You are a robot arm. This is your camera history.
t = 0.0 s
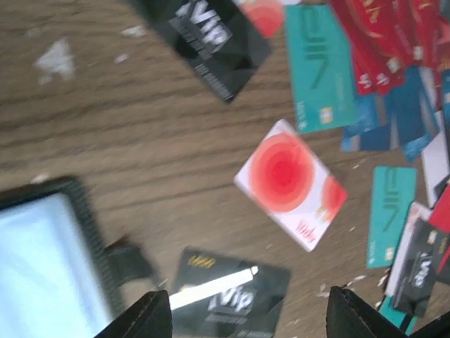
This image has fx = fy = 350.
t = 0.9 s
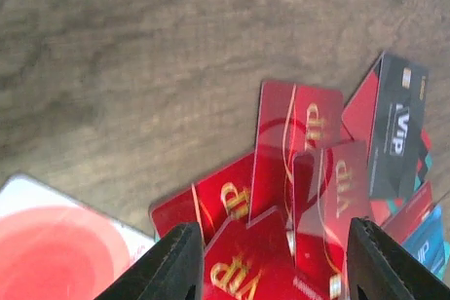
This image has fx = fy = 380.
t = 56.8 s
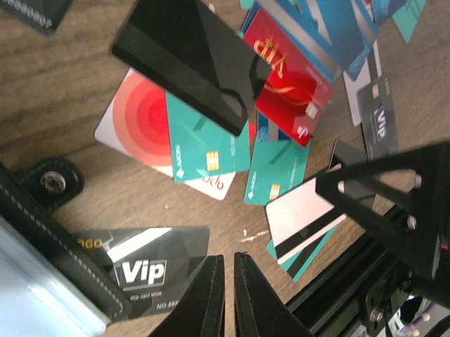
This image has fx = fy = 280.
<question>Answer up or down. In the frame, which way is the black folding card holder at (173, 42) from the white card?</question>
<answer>up</answer>
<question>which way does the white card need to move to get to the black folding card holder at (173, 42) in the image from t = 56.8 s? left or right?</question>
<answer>left</answer>
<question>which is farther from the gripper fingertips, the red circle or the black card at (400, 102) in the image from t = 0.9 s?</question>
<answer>black card</answer>
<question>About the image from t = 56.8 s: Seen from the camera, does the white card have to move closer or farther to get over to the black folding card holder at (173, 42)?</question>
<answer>closer</answer>
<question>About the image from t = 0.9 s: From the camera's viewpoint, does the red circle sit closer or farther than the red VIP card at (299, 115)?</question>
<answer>closer</answer>
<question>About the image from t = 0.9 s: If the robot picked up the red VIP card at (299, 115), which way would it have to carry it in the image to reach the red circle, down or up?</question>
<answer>down</answer>
